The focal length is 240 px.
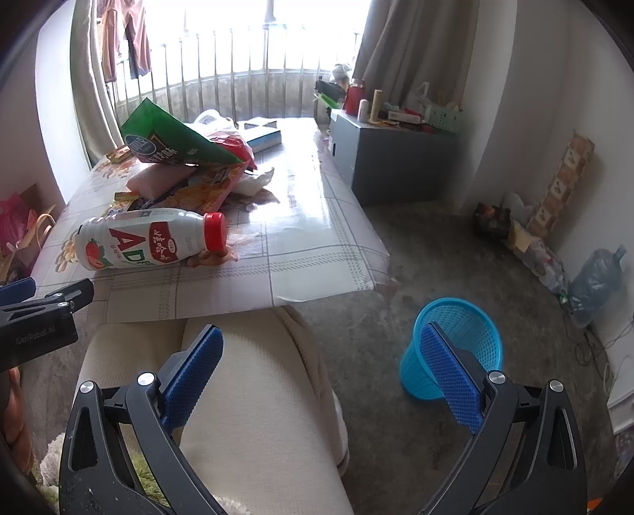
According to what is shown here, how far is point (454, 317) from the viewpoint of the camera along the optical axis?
0.579 metres

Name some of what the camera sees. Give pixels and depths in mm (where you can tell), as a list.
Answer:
- blue mesh basket (474, 331)
- water jug (599, 278)
- grey cabinet (395, 158): 1004 mm

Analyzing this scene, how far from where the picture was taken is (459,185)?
1.165m

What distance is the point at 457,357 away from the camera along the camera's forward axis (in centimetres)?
7.8

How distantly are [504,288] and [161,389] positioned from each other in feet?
3.854

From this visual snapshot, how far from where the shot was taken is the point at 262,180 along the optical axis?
329mm

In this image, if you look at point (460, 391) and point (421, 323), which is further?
point (421, 323)

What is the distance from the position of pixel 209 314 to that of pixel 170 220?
101 mm

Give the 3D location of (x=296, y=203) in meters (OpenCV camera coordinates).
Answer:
(-0.036, -0.078, 0.323)

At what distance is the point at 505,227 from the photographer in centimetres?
95.8

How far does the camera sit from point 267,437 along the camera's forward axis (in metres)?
0.150

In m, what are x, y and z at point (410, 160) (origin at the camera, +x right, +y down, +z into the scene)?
(0.408, -0.471, 1.030)

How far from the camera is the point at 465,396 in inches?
2.50

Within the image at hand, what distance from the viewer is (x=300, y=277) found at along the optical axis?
0.237m

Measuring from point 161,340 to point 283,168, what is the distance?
32.3 cm

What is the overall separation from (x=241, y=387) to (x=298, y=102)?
228.3cm

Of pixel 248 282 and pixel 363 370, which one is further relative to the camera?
pixel 363 370

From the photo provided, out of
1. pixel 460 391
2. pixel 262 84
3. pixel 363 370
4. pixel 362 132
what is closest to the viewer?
pixel 460 391
